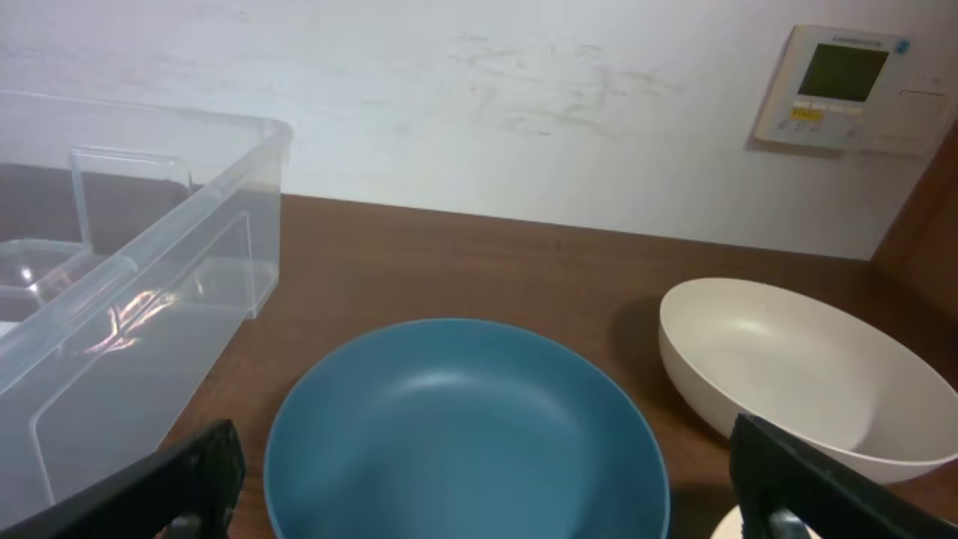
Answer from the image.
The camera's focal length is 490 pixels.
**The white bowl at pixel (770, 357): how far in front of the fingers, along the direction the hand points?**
28.3 centimetres

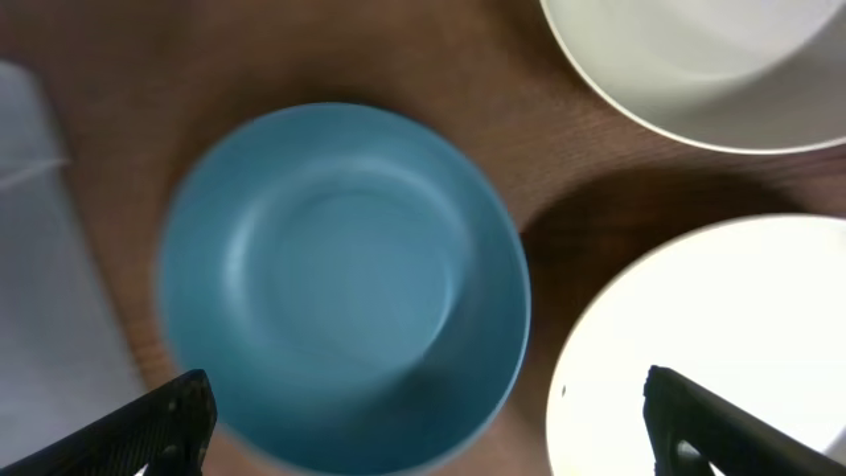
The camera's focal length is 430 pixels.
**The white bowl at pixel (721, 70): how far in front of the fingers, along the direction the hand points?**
16.9 centimetres

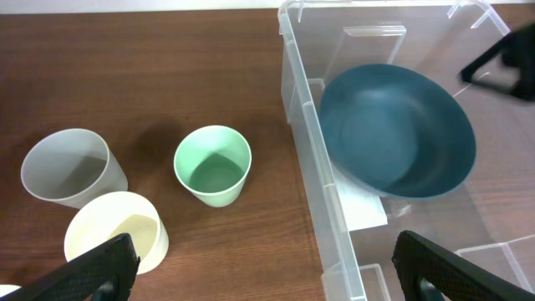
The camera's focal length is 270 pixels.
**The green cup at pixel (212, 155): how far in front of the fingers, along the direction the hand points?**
22.6 centimetres

